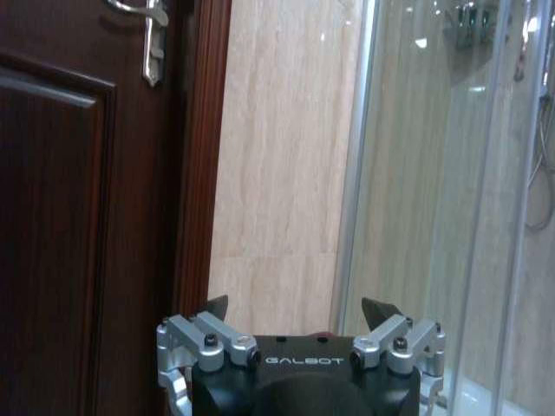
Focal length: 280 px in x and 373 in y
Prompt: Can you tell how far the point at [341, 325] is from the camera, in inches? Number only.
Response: 37.0

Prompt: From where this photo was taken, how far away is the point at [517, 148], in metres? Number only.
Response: 0.671

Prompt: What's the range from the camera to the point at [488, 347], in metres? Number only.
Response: 0.686

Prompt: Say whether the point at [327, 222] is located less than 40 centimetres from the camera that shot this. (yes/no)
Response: no

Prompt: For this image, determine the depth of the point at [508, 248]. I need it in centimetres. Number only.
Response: 67.4

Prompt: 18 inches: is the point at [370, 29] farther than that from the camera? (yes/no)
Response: yes

